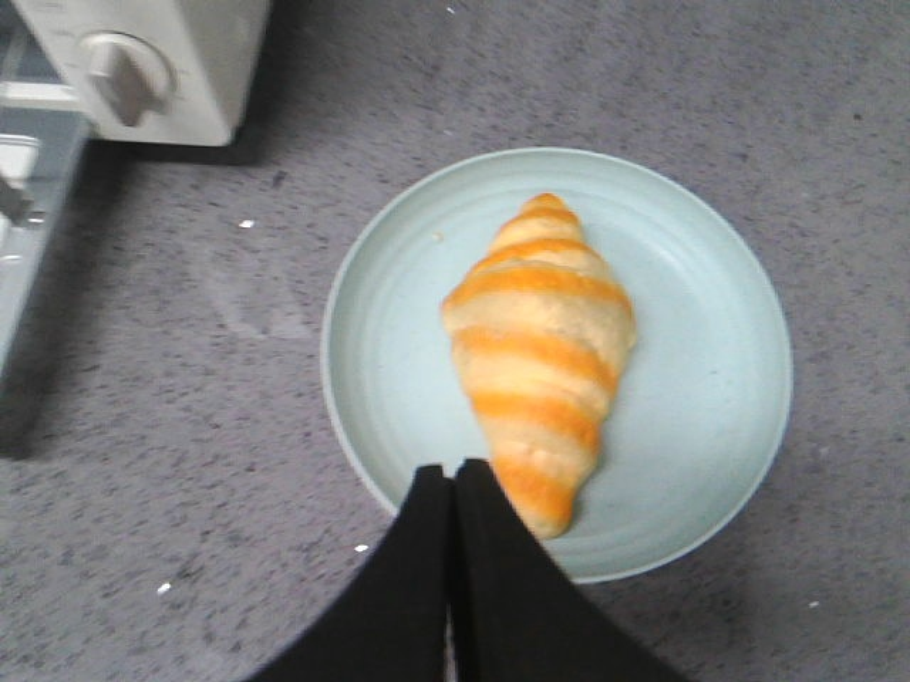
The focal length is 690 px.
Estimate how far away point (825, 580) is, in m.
0.29
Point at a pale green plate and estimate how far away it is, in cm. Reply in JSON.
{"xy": [693, 429], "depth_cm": 31.0}
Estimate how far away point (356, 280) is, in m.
0.32
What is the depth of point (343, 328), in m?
0.31
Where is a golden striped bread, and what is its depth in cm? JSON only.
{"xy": [538, 320], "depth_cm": 28.1}
